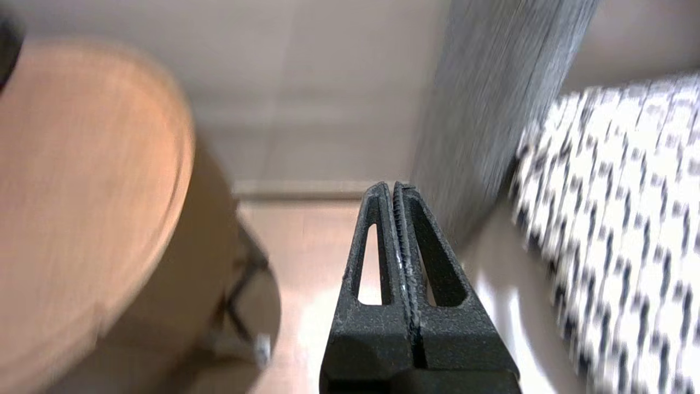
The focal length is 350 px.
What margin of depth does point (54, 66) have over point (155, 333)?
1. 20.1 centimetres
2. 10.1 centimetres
2
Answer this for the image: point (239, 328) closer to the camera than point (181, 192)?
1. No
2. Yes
1
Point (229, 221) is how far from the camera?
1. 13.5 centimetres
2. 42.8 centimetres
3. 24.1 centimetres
2
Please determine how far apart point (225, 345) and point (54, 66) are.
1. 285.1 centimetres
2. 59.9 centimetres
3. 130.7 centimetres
2
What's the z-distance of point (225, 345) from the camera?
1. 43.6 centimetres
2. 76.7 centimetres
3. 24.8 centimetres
2
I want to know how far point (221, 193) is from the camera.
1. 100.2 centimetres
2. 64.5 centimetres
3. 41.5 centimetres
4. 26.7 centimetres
3
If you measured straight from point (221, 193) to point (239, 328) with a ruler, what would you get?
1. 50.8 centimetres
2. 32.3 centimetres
1
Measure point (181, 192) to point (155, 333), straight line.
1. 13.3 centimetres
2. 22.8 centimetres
1
